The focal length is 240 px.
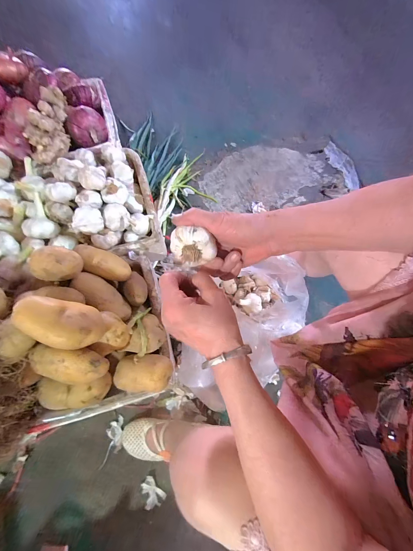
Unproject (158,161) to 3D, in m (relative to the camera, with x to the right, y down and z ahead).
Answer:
(-0.188, -0.450, 0.951)

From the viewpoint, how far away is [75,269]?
1.413 ft

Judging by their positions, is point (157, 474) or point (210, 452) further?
point (157, 474)

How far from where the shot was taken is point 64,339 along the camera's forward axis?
0.343 meters

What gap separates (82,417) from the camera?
0.440m

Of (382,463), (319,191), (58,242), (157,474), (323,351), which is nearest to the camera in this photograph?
(382,463)

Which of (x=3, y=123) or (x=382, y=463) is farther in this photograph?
(x=3, y=123)

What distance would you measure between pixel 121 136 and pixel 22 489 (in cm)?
124.3

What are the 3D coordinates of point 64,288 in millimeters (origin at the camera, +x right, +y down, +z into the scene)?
(-258, 25, 432)

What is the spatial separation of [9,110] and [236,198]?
67.8 cm

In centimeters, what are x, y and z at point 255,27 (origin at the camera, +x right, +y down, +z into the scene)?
(19.0, -94.9, 93.3)

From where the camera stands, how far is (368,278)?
375 mm

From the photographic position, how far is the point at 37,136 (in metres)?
0.566

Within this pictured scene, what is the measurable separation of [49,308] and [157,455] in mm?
509

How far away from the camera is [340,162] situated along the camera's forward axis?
3.095ft

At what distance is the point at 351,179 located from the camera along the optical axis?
93.4cm

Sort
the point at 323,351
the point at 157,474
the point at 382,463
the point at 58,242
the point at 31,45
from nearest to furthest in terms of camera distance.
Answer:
the point at 382,463 → the point at 323,351 → the point at 58,242 → the point at 157,474 → the point at 31,45

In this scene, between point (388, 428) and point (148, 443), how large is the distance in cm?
56.3

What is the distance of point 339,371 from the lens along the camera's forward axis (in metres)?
0.390

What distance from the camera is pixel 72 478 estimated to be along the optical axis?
627 millimetres

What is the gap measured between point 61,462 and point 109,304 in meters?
0.533

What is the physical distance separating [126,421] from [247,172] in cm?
95.3
